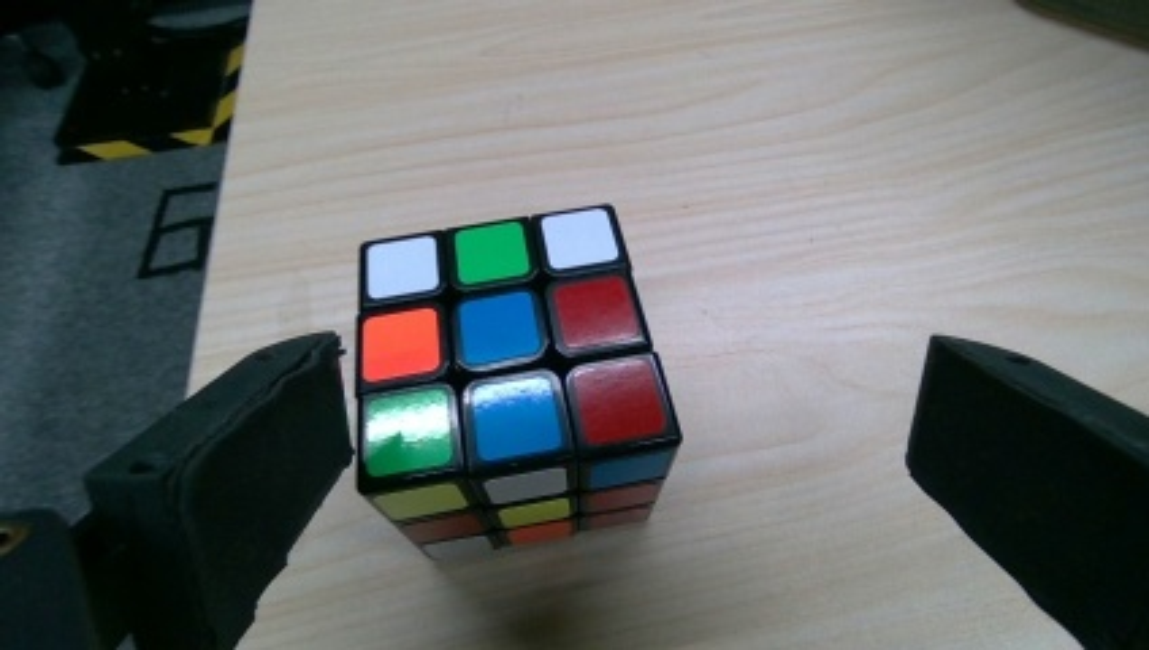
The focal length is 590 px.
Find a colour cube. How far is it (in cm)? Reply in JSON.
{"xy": [521, 440], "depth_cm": 10.2}
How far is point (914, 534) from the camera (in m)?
0.145
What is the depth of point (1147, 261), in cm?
18.5
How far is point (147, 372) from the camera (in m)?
0.922
